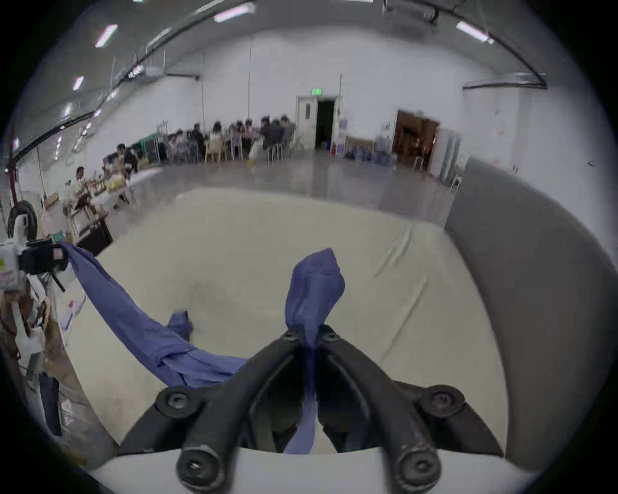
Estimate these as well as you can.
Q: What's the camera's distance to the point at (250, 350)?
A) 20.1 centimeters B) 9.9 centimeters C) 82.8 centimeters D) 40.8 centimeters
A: D) 40.8 centimeters
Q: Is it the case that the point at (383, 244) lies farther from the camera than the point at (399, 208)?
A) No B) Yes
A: A) No
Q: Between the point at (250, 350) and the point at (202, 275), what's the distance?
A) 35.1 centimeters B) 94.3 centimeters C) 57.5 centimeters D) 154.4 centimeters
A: A) 35.1 centimeters
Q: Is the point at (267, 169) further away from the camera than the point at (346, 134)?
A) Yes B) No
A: B) No
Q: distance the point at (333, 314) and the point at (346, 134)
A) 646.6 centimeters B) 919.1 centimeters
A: A) 646.6 centimeters
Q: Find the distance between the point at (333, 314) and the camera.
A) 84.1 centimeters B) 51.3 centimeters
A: B) 51.3 centimeters
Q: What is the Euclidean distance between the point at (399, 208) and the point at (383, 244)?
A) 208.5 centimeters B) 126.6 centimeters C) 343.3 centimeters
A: A) 208.5 centimeters
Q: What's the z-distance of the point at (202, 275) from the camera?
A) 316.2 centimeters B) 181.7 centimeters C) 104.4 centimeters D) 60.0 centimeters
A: D) 60.0 centimeters
